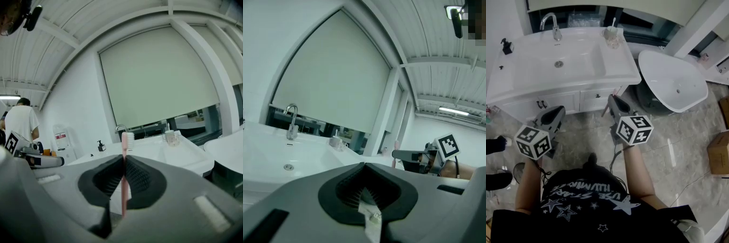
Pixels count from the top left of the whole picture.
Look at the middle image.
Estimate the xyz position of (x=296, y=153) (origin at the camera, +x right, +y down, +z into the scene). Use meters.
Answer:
(-0.430, 0.200, 0.408)

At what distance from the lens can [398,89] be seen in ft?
7.676

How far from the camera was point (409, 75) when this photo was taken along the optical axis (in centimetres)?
196.3

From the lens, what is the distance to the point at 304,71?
2.096 ft

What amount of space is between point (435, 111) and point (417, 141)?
1837 mm

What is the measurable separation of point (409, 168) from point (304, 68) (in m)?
1.100

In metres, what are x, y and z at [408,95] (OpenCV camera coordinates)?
(1.579, -0.957, 2.654)

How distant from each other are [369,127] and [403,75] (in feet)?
5.816

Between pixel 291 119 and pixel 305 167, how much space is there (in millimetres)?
1095

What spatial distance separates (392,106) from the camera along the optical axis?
2.246m

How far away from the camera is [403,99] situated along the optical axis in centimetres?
254.4

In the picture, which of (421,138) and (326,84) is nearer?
(326,84)

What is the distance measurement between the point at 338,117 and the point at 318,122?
0.708m

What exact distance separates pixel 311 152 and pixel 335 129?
0.604 meters

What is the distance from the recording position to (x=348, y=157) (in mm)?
624

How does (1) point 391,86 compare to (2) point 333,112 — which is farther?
(1) point 391,86

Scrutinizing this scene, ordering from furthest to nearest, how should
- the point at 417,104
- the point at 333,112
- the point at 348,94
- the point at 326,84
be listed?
the point at 417,104 > the point at 348,94 > the point at 333,112 > the point at 326,84

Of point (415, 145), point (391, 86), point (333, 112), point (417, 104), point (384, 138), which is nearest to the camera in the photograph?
point (333, 112)

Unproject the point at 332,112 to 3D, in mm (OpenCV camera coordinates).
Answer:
(-400, -116, 966)

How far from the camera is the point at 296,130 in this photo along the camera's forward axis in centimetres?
45.9

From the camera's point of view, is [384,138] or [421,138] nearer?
[384,138]

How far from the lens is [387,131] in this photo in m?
2.317

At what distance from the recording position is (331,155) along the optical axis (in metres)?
0.587
